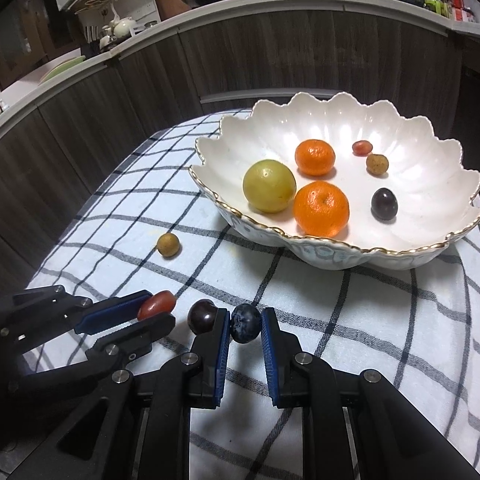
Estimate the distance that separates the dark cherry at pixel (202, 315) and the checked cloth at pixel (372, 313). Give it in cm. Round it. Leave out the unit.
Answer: 12
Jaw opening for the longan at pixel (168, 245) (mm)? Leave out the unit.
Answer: 23
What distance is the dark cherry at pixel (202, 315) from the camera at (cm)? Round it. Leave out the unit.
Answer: 15
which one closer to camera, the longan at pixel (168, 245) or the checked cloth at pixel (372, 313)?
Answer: checked cloth
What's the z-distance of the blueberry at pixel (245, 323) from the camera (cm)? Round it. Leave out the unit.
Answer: 11
